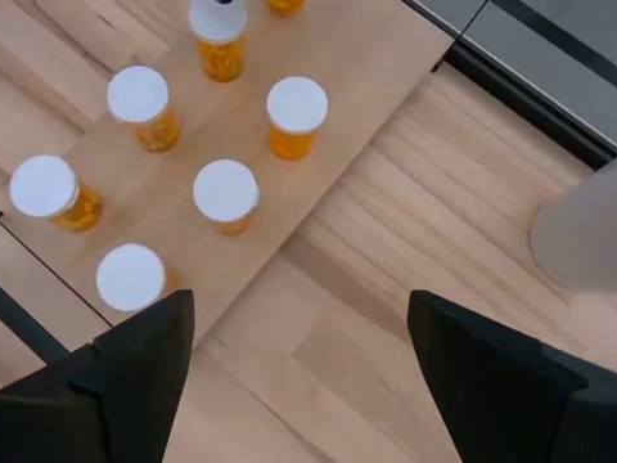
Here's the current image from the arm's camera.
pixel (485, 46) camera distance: 0.45 metres
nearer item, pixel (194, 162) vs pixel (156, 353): pixel (156, 353)
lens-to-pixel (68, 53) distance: 0.41 metres
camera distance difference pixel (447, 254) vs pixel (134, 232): 0.08 metres
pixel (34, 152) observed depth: 0.39 metres
